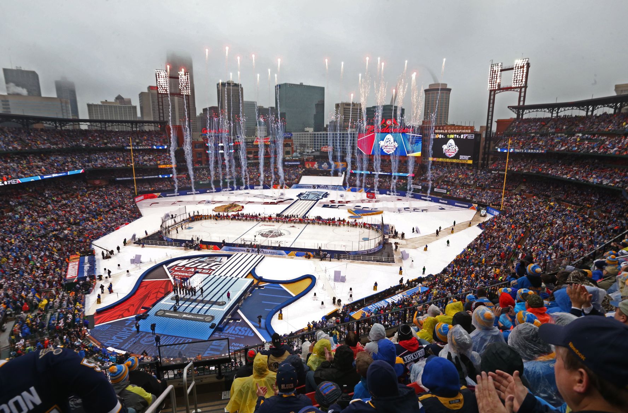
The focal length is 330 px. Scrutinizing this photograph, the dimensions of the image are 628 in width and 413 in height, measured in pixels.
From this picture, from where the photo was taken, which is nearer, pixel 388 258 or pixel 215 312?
pixel 215 312

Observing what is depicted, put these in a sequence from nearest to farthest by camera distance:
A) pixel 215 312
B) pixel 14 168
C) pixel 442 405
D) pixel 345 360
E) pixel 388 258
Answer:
pixel 442 405, pixel 345 360, pixel 215 312, pixel 388 258, pixel 14 168

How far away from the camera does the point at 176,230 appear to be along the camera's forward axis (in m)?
38.9

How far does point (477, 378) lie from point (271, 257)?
29520 millimetres

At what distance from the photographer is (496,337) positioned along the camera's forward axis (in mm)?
5051

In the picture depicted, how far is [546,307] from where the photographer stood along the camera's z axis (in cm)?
680

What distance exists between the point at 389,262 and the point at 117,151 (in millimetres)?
55508

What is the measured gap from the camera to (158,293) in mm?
24656

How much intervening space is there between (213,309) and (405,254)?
17.3 m

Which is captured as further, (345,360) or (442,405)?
(345,360)

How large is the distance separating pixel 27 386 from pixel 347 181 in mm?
72247

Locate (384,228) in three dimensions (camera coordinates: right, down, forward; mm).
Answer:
(8473, 2591, 40156)

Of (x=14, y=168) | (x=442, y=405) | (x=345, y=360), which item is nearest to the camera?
(x=442, y=405)

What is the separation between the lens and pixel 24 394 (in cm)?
254

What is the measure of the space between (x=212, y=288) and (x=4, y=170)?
112 ft

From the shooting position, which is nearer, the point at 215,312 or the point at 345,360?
the point at 345,360

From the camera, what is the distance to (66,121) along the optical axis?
5528 centimetres

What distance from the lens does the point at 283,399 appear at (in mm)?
4027

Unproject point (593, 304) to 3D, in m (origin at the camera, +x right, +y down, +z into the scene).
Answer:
(4.80, 1.68, 5.74)

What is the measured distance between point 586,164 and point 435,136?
92.2 feet

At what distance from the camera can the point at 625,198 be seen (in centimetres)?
3073

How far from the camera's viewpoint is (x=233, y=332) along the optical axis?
780 inches

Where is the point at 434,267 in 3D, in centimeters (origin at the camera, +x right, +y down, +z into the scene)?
(1038, 529, 2891)
